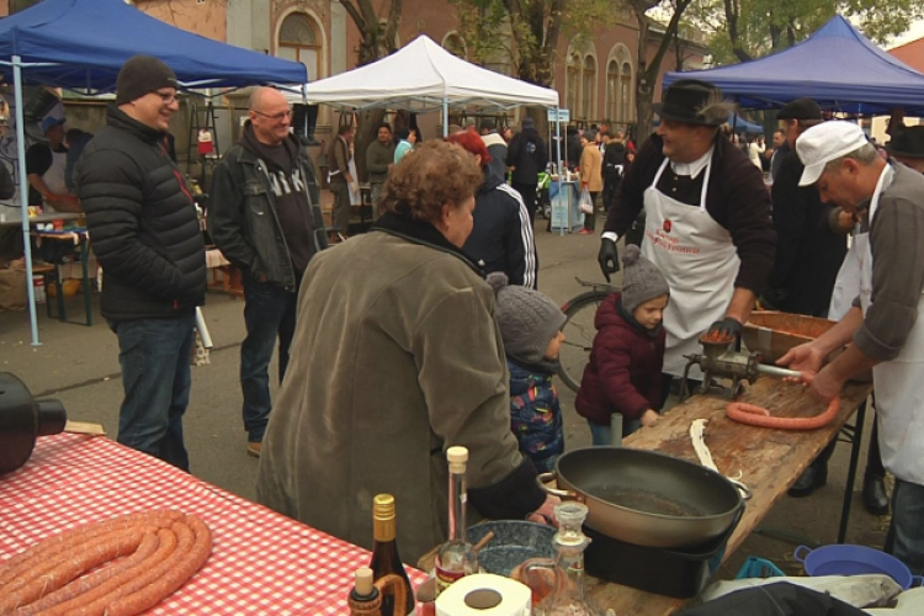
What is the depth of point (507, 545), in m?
1.899
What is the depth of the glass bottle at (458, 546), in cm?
154.5
